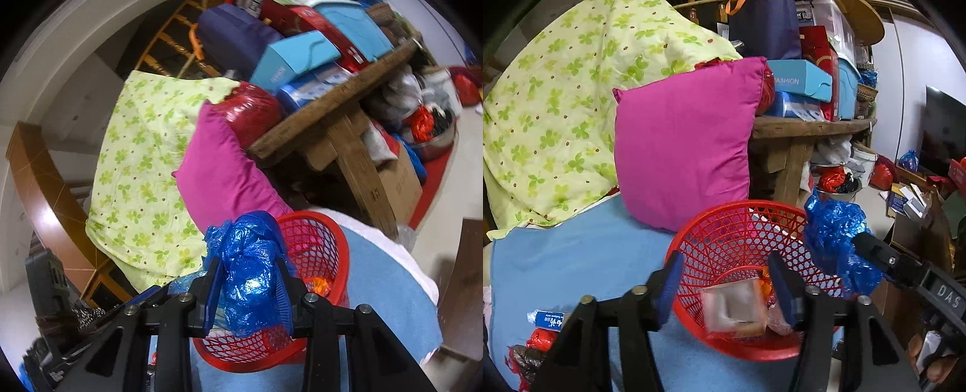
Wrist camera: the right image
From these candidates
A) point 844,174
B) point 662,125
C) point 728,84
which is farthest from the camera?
point 844,174

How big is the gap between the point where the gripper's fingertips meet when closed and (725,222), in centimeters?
17.3

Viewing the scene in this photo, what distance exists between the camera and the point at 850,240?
12.3cm

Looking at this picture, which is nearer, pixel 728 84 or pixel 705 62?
pixel 728 84

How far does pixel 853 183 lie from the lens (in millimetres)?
1089

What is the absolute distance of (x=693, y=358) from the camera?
20.3 centimetres

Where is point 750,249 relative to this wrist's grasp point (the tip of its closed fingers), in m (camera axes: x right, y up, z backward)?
(0.049, -0.046, -0.208)

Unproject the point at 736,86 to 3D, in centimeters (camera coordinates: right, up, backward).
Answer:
(1.9, 19.3, -25.0)

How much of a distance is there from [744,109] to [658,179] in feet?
0.661

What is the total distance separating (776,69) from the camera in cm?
42.4

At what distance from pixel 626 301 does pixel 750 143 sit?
1.280ft

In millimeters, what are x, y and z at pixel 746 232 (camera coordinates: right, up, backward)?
(39, -45, -323)

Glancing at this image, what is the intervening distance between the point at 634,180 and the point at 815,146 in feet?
3.442

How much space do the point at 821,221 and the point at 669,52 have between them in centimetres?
63.7

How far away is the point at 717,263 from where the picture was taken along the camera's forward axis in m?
0.322

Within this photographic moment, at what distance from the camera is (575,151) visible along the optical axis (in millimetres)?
642

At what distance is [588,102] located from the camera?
0.610m

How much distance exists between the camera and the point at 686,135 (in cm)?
29.1

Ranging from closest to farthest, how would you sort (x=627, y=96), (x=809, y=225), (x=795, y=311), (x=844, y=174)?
(x=795, y=311) < (x=809, y=225) < (x=627, y=96) < (x=844, y=174)

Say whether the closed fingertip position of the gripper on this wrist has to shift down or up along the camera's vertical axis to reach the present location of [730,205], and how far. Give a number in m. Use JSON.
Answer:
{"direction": "up", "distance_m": 0.037}

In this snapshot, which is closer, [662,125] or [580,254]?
[662,125]

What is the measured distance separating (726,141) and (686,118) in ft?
0.264

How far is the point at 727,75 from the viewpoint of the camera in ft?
0.814

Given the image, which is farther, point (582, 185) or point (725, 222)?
point (582, 185)

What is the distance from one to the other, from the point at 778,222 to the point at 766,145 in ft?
0.717

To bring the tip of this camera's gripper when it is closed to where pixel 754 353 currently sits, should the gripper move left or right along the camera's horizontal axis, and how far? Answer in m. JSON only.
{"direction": "right", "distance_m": 0.026}

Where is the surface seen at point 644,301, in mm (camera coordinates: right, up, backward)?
(-35, -41, -68)
